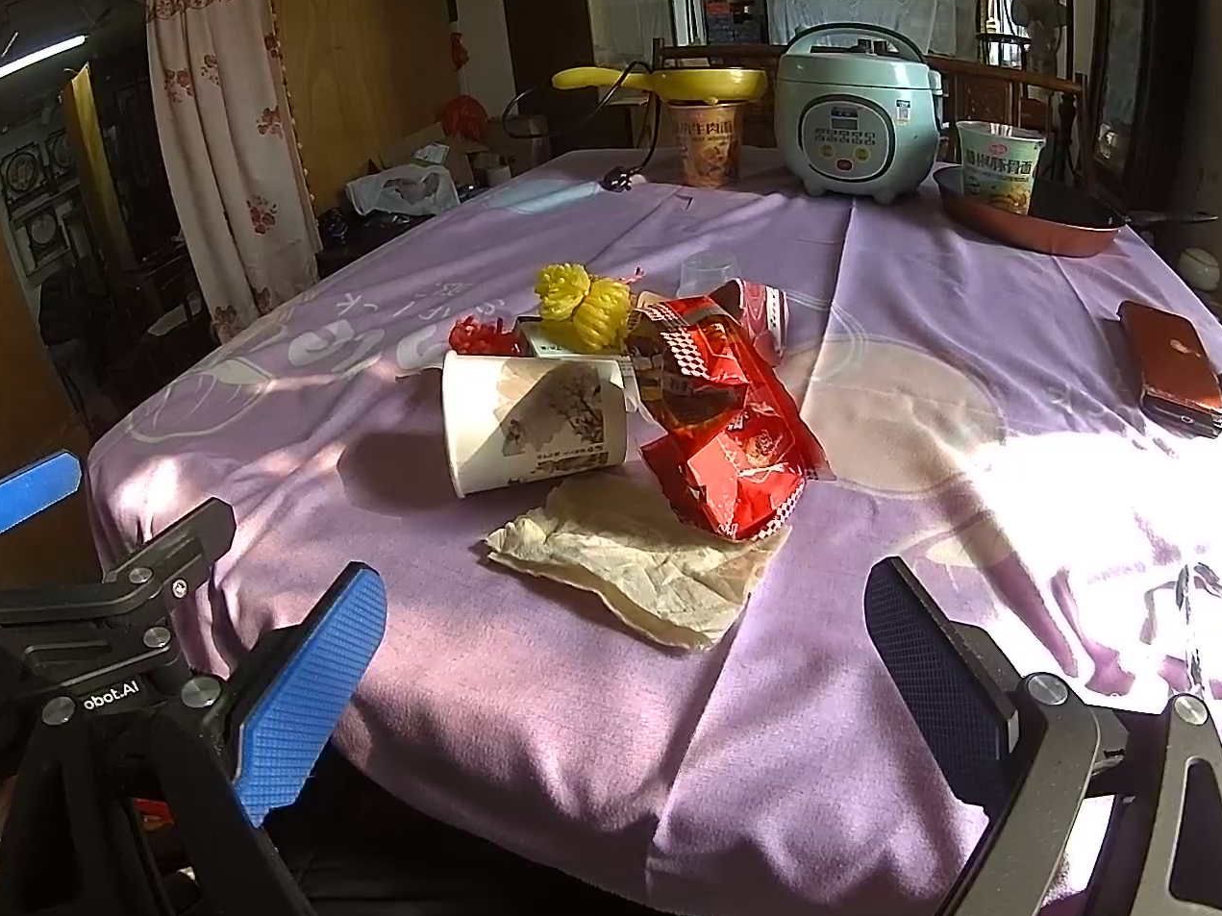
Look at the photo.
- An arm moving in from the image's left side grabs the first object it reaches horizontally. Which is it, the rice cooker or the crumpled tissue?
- the crumpled tissue
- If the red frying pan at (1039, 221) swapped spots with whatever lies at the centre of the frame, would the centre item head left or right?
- right
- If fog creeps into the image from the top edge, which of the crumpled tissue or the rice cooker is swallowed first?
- the rice cooker
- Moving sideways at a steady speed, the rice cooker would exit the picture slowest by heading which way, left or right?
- left
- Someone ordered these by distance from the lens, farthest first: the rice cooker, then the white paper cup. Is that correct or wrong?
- correct
